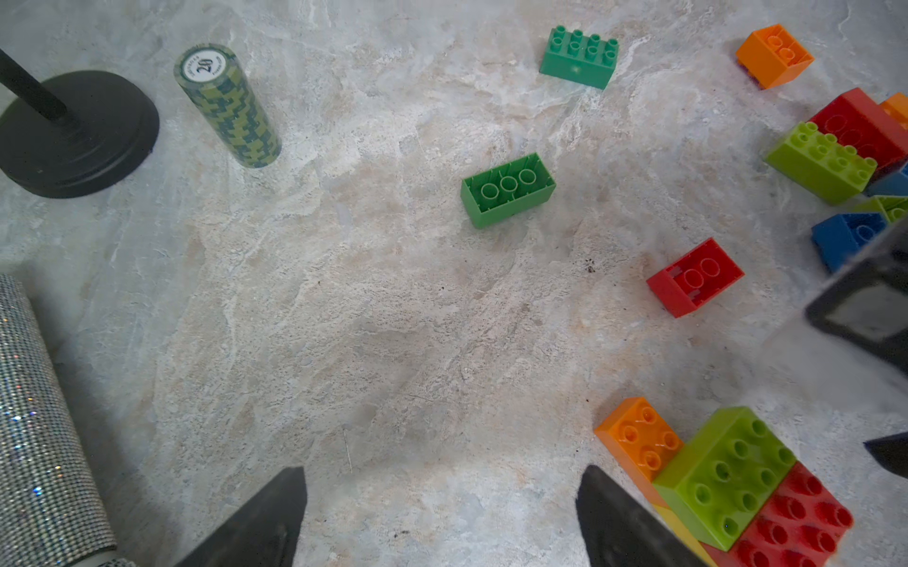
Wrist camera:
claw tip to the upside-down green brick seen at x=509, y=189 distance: 20.1 cm
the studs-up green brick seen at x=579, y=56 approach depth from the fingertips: 27.9 cm
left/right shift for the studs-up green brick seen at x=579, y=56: right by 12.3 cm
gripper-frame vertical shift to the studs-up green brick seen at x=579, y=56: up by 13.9 cm
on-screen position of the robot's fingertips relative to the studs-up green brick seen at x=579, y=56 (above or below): below
